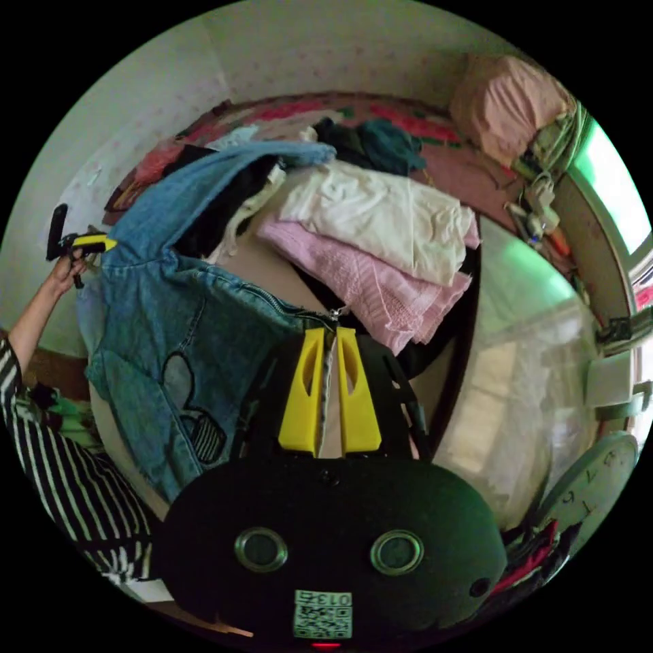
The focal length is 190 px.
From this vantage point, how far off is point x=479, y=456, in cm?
20.2 cm from the camera.
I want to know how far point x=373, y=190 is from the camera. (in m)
0.281 m.
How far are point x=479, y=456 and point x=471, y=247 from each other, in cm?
approx 36.4 cm
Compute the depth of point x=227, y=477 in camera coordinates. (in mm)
It's about 43 mm away.
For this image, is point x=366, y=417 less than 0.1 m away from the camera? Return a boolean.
True
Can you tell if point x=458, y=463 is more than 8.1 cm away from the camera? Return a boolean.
True
